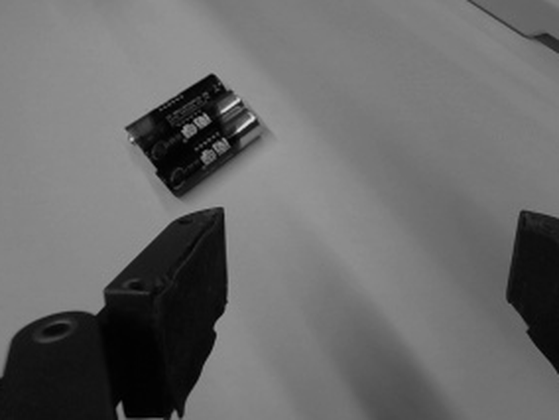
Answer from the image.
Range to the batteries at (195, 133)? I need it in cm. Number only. 19.6
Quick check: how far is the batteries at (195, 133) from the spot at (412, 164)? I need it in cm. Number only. 9.7
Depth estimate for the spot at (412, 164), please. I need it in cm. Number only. 17.9
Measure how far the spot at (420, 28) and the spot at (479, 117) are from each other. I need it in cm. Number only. 6.5
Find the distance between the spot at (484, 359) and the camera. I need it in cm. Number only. 13.8
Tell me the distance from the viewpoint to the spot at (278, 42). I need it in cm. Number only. 23.0
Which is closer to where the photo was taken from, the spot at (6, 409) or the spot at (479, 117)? spot at (6, 409)
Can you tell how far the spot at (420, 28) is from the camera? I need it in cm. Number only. 21.7
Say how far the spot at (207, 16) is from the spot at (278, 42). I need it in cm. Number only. 5.1
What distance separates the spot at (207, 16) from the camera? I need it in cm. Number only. 25.1
